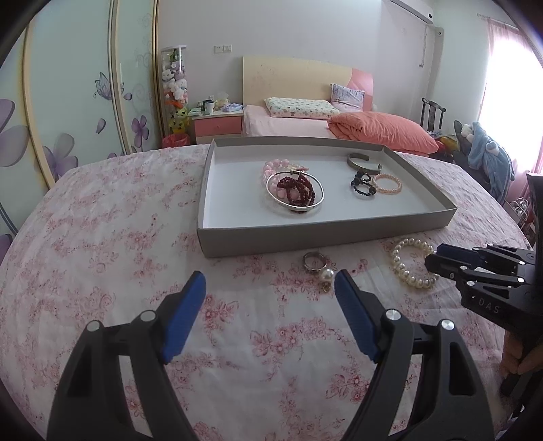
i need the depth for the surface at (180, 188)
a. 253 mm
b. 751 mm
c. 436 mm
a
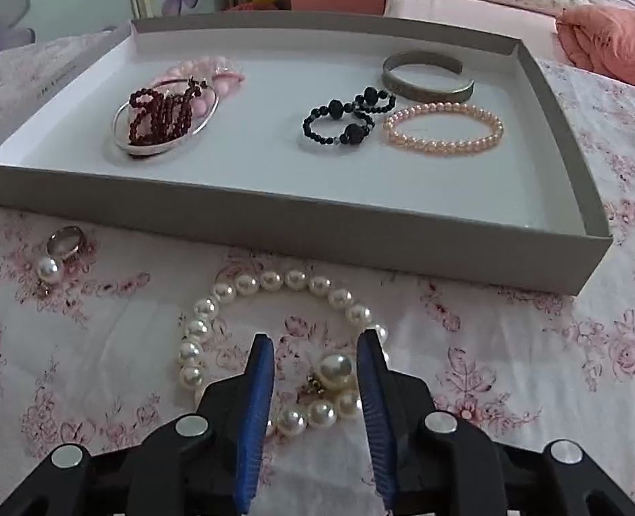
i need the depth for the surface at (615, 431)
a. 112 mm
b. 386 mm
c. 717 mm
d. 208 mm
a
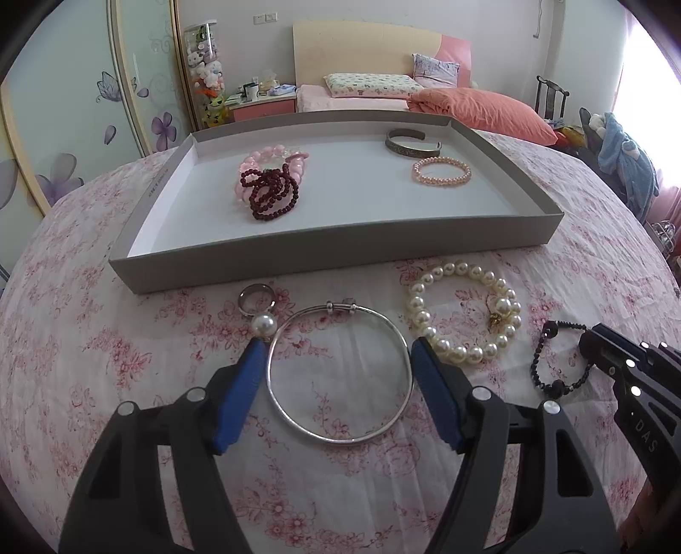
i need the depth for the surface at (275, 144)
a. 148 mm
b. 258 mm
b
